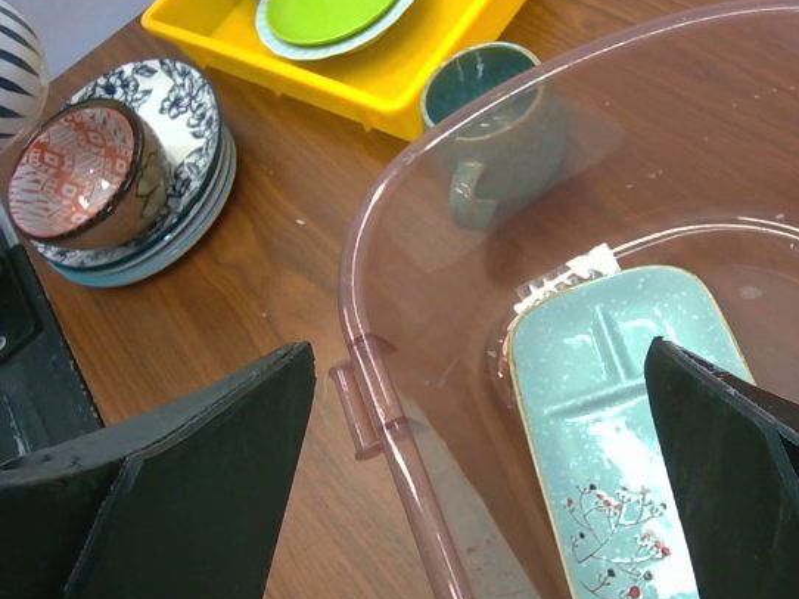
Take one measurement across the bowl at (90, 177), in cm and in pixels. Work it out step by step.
True span ≈ 12.6 cm
Opposite edges: (33, 238), (146, 124)
Span in the image = sqrt((146 - 33)^2 + (238 - 124)^2) = 161 px
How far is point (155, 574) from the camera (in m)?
0.08
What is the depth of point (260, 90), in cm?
60.1
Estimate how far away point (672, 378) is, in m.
0.13
